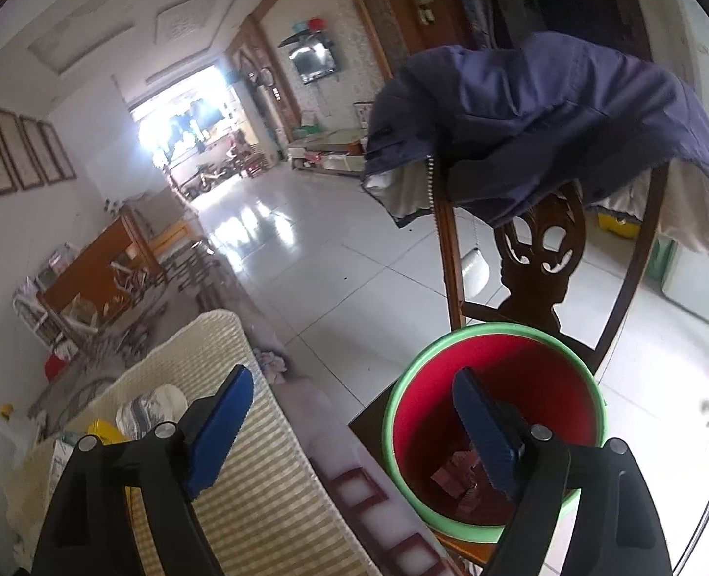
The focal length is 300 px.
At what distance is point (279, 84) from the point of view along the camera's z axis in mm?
3220

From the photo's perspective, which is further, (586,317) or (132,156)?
(132,156)

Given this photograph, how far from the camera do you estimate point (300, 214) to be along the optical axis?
2570 mm

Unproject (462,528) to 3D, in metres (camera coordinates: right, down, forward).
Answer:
(0.090, 0.198, 0.178)

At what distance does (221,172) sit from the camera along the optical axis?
14.832 feet

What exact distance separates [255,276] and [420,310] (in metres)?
1.257

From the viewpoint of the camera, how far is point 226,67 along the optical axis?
12.316 feet

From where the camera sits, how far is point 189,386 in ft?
1.046

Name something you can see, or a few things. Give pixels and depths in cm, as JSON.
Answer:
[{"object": "red bin", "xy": [544, 378], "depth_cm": 31.2}, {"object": "jacket", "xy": [548, 124], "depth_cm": 26.5}]

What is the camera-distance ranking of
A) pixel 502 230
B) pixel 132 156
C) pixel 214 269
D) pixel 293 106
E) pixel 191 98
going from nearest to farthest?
pixel 502 230
pixel 214 269
pixel 132 156
pixel 293 106
pixel 191 98

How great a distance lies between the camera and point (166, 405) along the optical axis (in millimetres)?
265

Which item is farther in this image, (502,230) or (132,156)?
(132,156)

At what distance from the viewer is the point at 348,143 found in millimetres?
2542

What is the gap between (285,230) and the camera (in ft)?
7.944

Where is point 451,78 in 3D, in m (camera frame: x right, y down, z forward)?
(0.126, -0.274, 0.309)

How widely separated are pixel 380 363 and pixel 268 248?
4.917 feet

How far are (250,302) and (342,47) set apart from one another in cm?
279.1

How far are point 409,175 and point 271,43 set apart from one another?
3.812 meters
